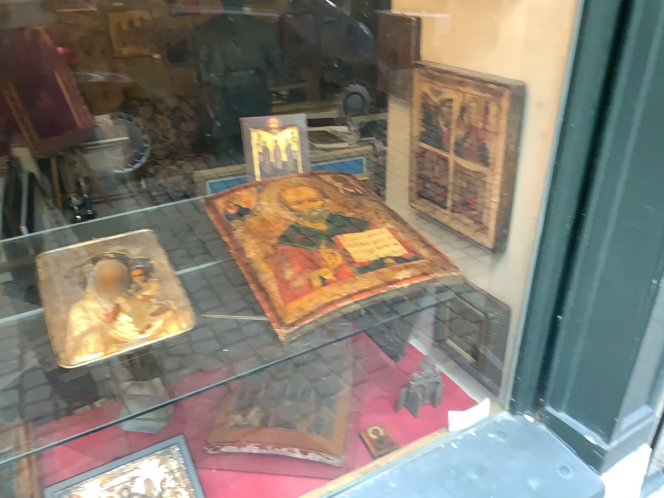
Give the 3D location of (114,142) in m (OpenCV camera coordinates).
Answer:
(-0.24, -0.12, 0.62)

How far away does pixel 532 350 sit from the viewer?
46.1 inches

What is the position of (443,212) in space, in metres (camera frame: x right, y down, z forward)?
(0.20, -0.06, 0.94)

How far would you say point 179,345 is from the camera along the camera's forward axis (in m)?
0.93

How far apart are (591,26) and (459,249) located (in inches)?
23.6

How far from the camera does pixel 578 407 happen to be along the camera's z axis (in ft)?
3.83

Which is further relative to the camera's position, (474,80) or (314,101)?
(474,80)

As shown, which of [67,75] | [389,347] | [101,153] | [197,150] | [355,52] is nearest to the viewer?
[67,75]

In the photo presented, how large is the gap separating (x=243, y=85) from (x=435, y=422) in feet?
3.00

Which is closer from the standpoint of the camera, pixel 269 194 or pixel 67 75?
pixel 67 75

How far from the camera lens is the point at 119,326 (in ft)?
3.02

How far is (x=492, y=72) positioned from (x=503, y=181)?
21 cm

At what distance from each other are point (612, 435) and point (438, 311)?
48 cm

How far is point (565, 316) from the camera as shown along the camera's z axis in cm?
111

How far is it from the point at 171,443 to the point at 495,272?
0.76 meters

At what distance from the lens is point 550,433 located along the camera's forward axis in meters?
1.22

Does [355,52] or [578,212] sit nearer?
[355,52]

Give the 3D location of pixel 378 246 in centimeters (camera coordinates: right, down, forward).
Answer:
(10, -1, 105)

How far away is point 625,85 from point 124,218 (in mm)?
783

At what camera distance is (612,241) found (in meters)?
0.99

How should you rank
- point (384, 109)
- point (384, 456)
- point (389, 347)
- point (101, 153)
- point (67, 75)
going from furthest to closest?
1. point (384, 456)
2. point (389, 347)
3. point (384, 109)
4. point (101, 153)
5. point (67, 75)

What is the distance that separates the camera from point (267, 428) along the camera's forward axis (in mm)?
1003

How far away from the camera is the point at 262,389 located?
3.07 feet
